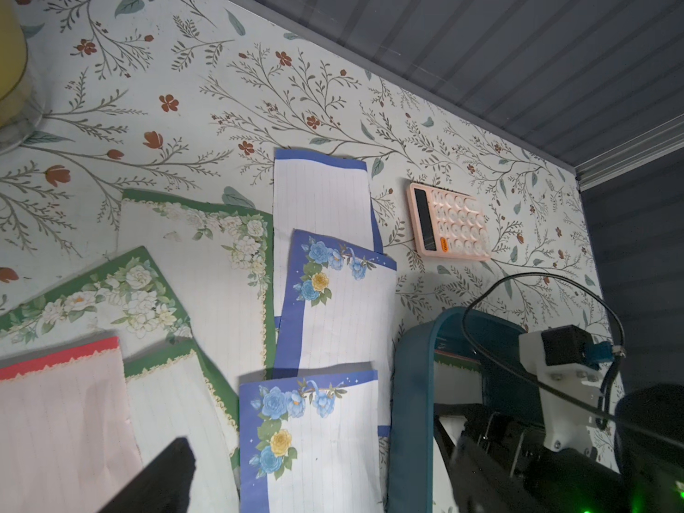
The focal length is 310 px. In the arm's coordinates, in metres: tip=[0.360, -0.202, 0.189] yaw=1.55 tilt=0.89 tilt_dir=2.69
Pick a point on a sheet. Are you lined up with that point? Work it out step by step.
Sheet: at (310, 470)
Spot straight below the gripper: (218, 413)
Gap right in the picture ≈ 0.077 m
Gap up in the picture ≈ -0.044 m
Picture right, in the arm's axes = (cos(yaw), sin(yaw)) = (cos(1.55), sin(1.55)) = (0.021, 1.000)
Picture up, in the arm's axes = (-sin(yaw), cos(yaw)) = (-1.000, 0.021)
Move = gap right · picture right + gap up · picture up = 0.077 · (0.021, 1.000) + (-0.044) · (-1.000, 0.021) = (0.046, 0.076) m
New position = tip + move = (0.360, -0.202) + (0.046, 0.076) = (0.406, -0.126) m
Length of the move = √(0.046² + 0.076²) = 0.089 m
Lined up (within 0.02 m)? 0.089 ≥ 0.02, so no
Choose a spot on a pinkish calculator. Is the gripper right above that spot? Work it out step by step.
Pinkish calculator: at (446, 212)
Spot straight below the gripper: (218, 413)
Gap right in the picture ≈ 0.253 m
Gap up in the picture ≈ 0.211 m
Picture right, in the arm's axes = (cos(yaw), sin(yaw)) = (cos(1.55), sin(1.55)) = (0.021, 1.000)
Picture up, in the arm's axes = (-sin(yaw), cos(yaw)) = (-1.000, 0.021)
Move = gap right · picture right + gap up · picture up = 0.253 · (0.021, 1.000) + 0.211 · (-1.000, 0.021) = (-0.206, 0.257) m
New position = tip + move = (0.360, -0.202) + (-0.206, 0.257) = (0.154, 0.055) m
Length of the move = √((-0.206)² + 0.257²) = 0.329 m
Lined up (within 0.02 m)? 0.329 ≥ 0.02, so no
